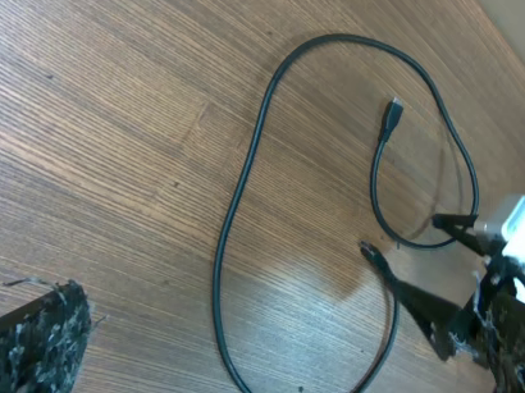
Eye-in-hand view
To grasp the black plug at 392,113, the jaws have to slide right.
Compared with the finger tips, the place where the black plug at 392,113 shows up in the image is higher.
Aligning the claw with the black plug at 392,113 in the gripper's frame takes 9.7 cm right and 6.1 cm down.
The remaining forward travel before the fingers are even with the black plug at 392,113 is 31.3 cm.
